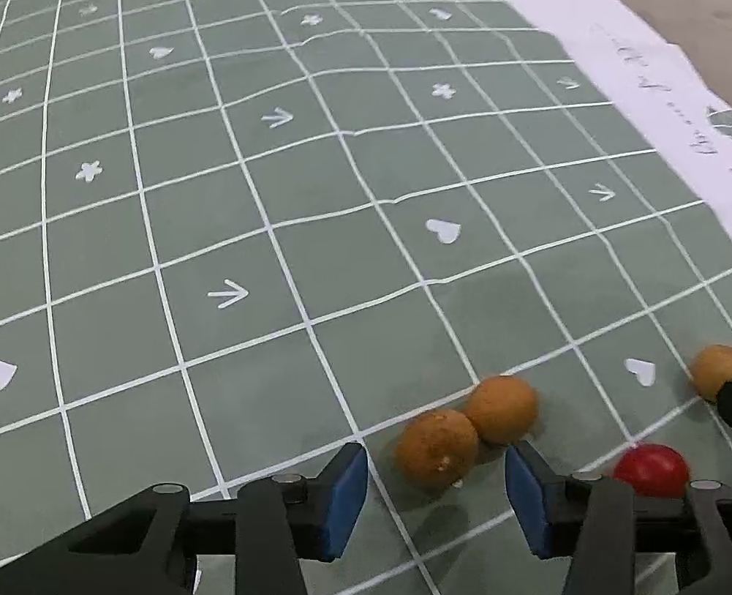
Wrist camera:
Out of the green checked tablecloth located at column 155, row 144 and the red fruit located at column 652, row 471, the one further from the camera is the green checked tablecloth.
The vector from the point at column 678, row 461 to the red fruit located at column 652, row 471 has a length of 13 millimeters.
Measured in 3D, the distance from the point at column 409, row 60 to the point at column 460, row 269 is 161 millimeters.
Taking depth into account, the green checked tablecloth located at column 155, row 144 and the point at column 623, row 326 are 241 millimeters apart.
